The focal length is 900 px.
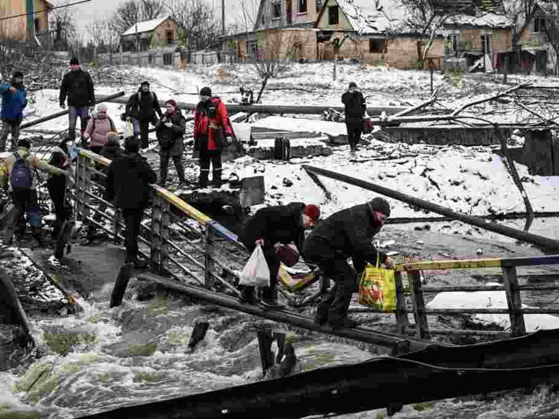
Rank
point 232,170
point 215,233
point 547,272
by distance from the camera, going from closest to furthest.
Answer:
point 215,233 < point 547,272 < point 232,170

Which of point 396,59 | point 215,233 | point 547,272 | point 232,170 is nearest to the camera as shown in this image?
point 215,233

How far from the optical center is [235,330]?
10.2m

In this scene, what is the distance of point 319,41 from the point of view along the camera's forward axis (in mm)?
53136

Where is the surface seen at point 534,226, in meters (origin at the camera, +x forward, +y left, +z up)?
(19.92, -5.65, -0.38)

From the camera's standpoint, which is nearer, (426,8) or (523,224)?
(523,224)

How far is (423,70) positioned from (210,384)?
3783cm

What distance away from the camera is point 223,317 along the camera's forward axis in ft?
35.2

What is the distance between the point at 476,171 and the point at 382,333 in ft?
43.9

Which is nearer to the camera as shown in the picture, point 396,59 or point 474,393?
point 474,393

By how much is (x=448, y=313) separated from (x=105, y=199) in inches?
264

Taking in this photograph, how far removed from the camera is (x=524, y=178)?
21.8 m

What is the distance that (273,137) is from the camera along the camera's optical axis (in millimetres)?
22875

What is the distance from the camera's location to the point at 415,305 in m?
8.82

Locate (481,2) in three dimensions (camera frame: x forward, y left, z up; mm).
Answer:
(60155, -13567, 13855)

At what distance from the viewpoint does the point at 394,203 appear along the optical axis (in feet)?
65.0

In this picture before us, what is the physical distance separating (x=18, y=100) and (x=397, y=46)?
37640 mm

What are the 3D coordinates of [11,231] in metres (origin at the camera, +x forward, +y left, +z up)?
(13.62, 4.08, -0.34)

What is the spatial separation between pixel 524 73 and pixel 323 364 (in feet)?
148

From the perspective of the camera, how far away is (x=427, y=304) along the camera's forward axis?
1060 cm

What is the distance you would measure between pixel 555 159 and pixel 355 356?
14857mm

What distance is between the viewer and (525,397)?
25.6 ft

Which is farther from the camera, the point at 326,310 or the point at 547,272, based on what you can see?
the point at 547,272
